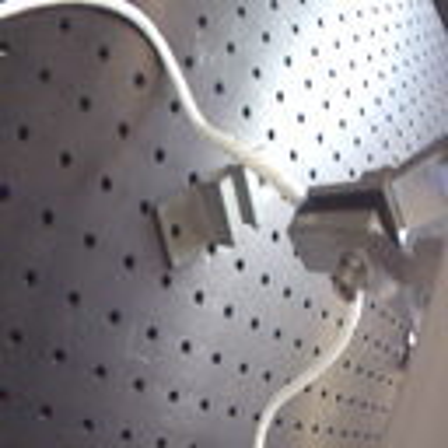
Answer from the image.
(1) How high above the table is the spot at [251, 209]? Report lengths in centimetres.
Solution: 2
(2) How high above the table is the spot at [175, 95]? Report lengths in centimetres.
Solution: 0
